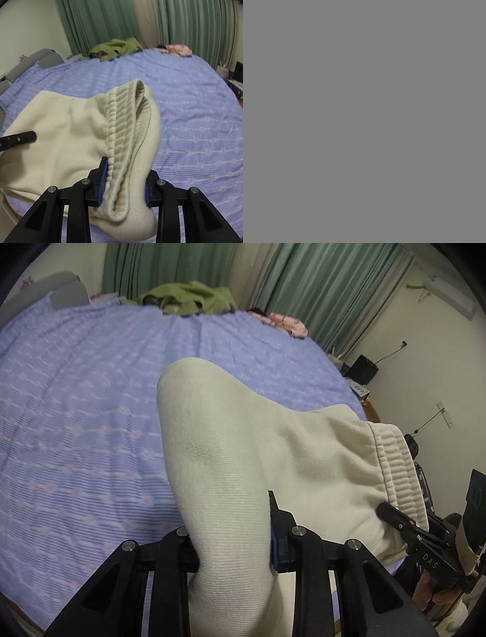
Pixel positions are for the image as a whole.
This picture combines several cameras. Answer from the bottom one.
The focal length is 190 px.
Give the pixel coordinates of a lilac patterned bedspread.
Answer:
(76,395)

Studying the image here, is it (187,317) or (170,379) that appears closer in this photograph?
(170,379)

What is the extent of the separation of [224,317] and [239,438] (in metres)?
1.083

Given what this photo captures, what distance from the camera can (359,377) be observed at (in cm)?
201.0

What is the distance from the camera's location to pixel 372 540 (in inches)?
5.55

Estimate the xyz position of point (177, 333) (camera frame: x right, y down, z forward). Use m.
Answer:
(-0.256, -0.469, 0.623)

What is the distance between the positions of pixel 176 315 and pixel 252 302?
1.256m

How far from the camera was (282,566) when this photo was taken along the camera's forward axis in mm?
68

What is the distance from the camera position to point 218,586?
6.3 cm

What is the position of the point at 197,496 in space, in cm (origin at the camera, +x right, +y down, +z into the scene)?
(-1.9, 2.1, 8.0)

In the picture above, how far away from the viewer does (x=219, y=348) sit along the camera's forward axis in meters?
0.637

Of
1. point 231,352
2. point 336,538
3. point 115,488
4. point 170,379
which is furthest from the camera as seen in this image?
point 231,352

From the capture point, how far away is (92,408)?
35.3 centimetres

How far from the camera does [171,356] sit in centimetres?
52.6

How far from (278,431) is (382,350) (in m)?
2.782

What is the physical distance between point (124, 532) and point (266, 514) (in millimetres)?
314

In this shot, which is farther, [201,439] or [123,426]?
[123,426]

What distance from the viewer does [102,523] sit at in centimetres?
25.9
